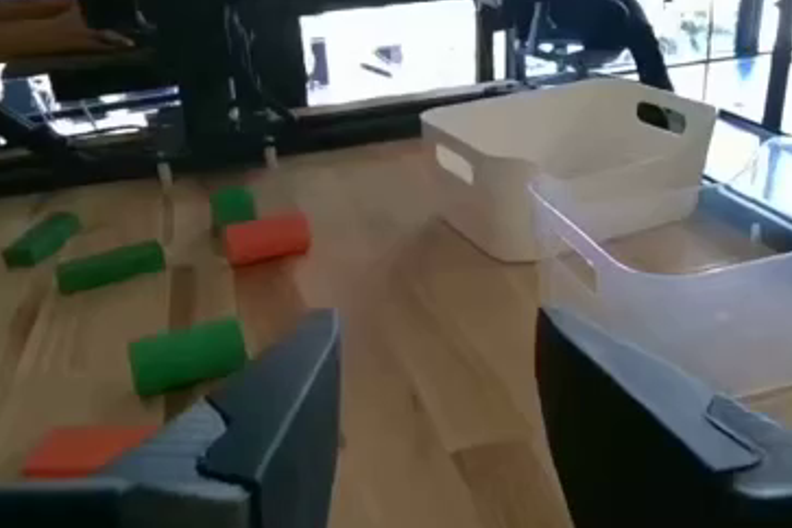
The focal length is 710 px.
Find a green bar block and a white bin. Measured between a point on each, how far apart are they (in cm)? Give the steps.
Green bar block: at (101, 269), depth ≈ 50.9 cm
White bin: at (568, 132), depth ≈ 65.3 cm
Gap in the image plane ≈ 39.3 cm
Depth gap = 65.3 - 50.9 = 14.4 cm
Distance = √(gap in the image plane² + depth gap²) = √(39.3² + 14.4²) = 41.9 cm
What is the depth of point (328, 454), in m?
0.091
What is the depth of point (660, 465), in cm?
6.8
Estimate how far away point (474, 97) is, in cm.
86.0
